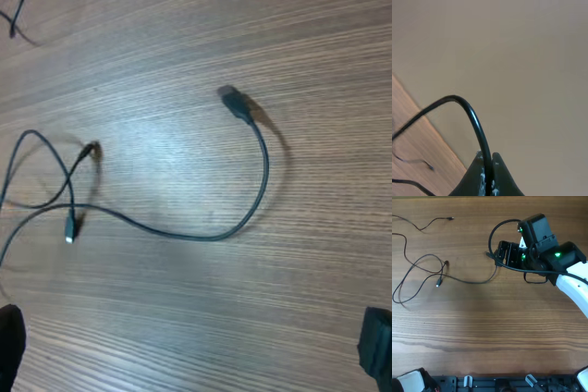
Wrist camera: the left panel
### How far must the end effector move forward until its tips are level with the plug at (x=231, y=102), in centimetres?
24.3 centimetres.

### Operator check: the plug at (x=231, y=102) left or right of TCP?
Right.

